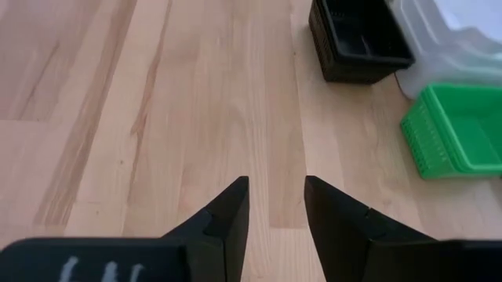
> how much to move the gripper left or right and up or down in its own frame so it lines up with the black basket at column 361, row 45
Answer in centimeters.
right 16.5 cm; up 5.9 cm
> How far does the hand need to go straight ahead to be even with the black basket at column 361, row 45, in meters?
about 0.339 m
